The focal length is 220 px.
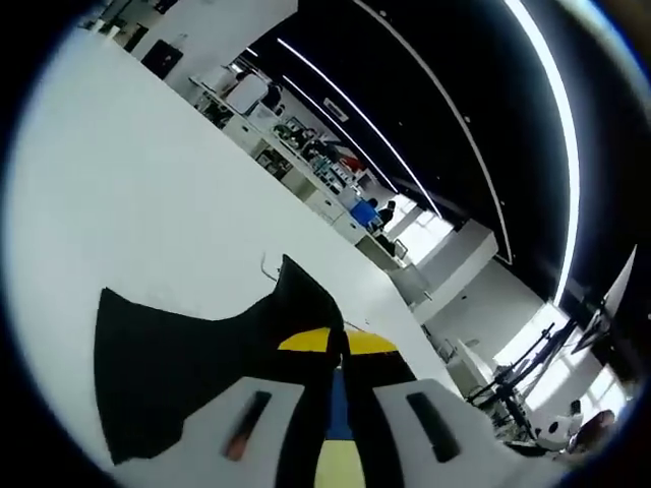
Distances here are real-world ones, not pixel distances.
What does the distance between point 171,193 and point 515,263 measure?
5515mm

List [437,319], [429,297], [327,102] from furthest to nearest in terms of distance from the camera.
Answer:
1. [327,102]
2. [437,319]
3. [429,297]

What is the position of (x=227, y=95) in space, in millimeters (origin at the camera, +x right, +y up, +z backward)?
(-1081, 1428, -1574)

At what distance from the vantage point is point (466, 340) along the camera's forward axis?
363.4 cm

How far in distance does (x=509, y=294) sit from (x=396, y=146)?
4.288 meters

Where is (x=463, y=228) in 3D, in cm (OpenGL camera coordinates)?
(281.3, 23.0, -414.8)

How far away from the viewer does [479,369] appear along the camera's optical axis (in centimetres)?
139.3

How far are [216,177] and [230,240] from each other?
19.3cm

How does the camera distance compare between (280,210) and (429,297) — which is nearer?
(280,210)

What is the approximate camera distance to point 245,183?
490 millimetres

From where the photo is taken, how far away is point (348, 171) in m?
5.812

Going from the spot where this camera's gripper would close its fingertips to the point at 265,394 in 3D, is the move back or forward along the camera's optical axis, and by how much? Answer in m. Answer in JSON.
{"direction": "back", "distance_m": 0.068}

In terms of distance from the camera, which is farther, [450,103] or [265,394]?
[450,103]

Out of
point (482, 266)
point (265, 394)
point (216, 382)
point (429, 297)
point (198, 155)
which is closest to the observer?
point (265, 394)

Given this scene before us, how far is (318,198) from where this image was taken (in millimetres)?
2206

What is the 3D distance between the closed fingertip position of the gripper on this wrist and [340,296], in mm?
318

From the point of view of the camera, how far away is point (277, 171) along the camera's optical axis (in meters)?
4.404

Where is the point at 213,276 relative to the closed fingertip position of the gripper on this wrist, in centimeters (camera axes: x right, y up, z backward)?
(-12.9, 1.0, -7.6)

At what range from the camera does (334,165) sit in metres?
5.681

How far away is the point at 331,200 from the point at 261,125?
3.513 feet

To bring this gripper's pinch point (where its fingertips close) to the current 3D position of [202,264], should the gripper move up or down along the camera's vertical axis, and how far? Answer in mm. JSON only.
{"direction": "up", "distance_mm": 22}

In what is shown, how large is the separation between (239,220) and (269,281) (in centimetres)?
12.9

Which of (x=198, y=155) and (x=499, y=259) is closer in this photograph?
(x=198, y=155)

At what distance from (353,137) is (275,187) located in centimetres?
568.1

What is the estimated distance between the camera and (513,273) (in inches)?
143.93

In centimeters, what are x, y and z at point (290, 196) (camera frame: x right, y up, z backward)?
(-17.2, 15.8, -78.6)

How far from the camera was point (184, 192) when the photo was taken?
0.829 ft
